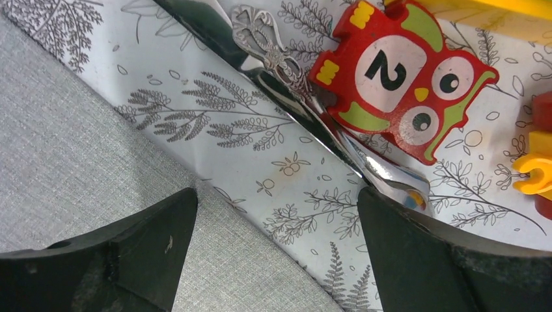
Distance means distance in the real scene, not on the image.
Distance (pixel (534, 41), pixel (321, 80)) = 10.3 centimetres
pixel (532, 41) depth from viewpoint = 12.9 centimetres
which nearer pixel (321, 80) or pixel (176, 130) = pixel (321, 80)
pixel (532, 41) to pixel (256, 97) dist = 13.0 centimetres
